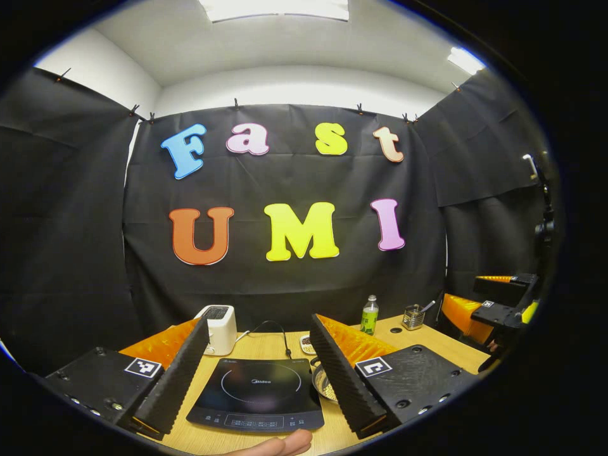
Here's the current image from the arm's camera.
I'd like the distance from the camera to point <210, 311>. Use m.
Depth: 0.592 m.

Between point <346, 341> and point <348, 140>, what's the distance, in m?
Best guess: 1.188 m.

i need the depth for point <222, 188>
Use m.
Looks like 0.886 m.

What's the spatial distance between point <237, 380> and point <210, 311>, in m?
About 0.322 m apart.

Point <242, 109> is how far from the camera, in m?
0.958 m from the camera.

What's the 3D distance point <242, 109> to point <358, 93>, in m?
Around 0.931 m.

